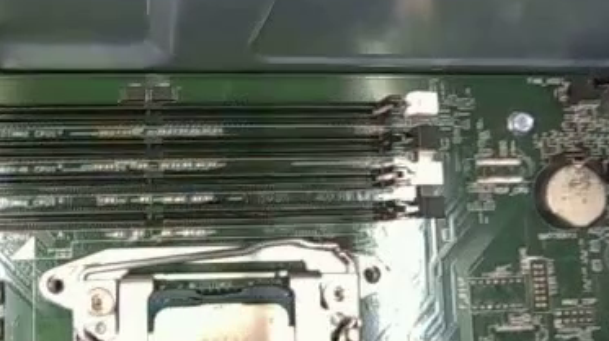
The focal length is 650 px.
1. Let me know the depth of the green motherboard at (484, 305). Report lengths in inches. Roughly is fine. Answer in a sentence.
The green motherboard at (484, 305) appears at a camera distance of 8 in.
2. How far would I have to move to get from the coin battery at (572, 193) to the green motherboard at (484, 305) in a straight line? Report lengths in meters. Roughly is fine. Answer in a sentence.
Between the coin battery at (572, 193) and the green motherboard at (484, 305), the distance is 0.05 m.
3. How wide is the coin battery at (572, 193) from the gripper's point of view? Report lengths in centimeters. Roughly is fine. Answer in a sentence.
The coin battery at (572, 193) measures 2 cm across.
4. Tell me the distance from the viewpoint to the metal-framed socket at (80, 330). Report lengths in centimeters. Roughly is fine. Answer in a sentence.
In this image, the depth of the metal-framed socket at (80, 330) is roughly 19 cm.
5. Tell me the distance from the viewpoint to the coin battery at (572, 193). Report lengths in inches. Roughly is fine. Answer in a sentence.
The depth of the coin battery at (572, 193) is 8 in.
